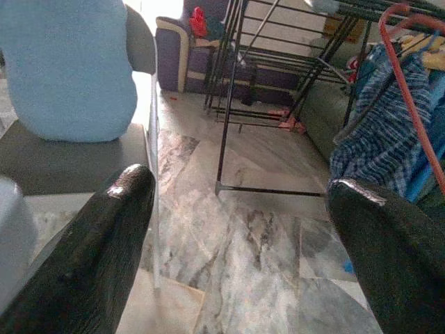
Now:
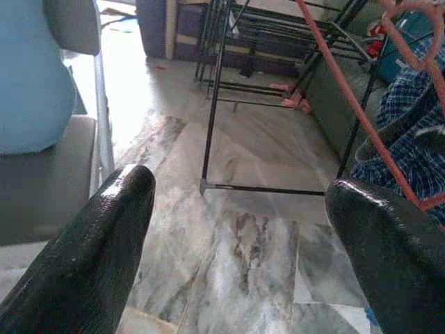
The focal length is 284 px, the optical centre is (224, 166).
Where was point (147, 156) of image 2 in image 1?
[169, 166]
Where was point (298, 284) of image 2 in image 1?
[302, 264]
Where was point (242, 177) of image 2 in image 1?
[250, 182]
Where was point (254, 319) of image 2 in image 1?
[268, 288]
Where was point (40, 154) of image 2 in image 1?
[110, 142]
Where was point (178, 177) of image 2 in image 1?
[196, 182]
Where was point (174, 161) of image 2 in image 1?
[191, 170]
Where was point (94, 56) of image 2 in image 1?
[152, 75]
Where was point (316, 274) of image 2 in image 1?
[317, 256]
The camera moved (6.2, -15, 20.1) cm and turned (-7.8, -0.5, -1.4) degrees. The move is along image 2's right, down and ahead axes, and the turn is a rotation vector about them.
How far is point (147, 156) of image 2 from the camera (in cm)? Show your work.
Same point in image 1: (169, 166)
Lens distortion: small
Without the rotation = (169, 166) rotated by (7.8, 0.5, 1.4) degrees = (172, 126)
Parallax in y = 126 - 156 = -30 px
Pixels from centre = 126 - 166 = -40 px
Depth = (focal length * move down - pixels from centre * move ahead) / parallax = (284 * (-15) - (-40) * 20.1) / (-30) = (-4260 - (-804)) / (-30) = -3456 / (-30) = 115.2 cm
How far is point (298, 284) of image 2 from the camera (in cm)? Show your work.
Same point in image 1: (302, 264)
Lens distortion: small
Without the rotation = (302, 264) rotated by (7.8, 0.5, 1.4) degrees = (300, 224)
Parallax in y = 224 - 284 = -60 px
Pixels from centre = 224 - 166 = 58 px
Depth = (focal length * move down - pixels from centre * move ahead) / parallax = (284 * (-15) - 58 * 20.1) / (-60) = (-4260 - 1165.8) / (-60) = -5425.8 / (-60) = 90.4 cm
